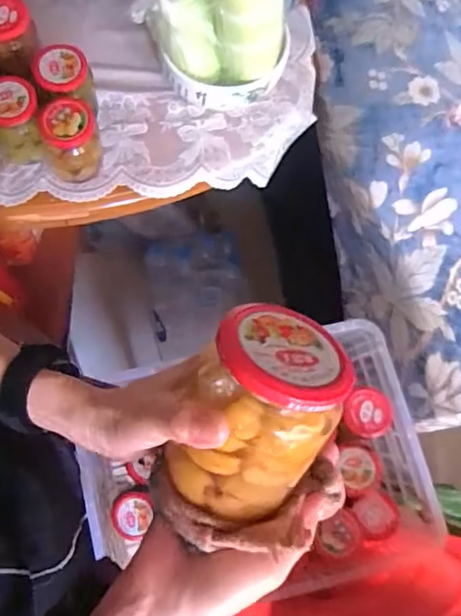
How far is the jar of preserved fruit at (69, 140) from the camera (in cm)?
75.2
